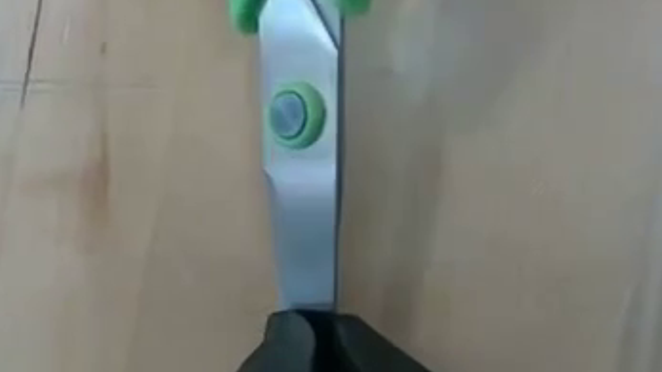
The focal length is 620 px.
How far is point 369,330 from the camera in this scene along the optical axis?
0.315 feet

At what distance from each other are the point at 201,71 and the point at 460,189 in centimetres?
4.6

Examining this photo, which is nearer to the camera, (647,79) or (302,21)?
(302,21)

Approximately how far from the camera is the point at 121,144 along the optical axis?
95 millimetres

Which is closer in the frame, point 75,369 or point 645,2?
point 75,369

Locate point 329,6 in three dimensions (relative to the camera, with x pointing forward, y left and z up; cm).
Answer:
(8.5, 0.0, 2.4)

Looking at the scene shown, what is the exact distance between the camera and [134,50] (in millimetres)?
97

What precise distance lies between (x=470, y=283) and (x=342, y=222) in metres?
0.025

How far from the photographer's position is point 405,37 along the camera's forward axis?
0.338 ft

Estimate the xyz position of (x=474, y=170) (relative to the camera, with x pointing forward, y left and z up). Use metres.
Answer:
(0.104, -0.023, 0.002)

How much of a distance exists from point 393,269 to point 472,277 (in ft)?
0.046

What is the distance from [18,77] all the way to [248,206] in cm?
4.2

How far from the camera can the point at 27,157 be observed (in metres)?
0.093

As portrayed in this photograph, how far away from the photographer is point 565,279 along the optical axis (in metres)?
0.105

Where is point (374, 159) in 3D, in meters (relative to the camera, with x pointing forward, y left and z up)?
(0.098, -0.007, 0.004)

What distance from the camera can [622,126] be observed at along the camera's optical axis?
0.354ft

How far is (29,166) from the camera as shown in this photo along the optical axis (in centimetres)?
9.3

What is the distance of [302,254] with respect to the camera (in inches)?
3.59

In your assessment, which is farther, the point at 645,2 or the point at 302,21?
the point at 645,2

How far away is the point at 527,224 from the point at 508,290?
0.011 meters

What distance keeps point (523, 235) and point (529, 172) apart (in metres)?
0.010
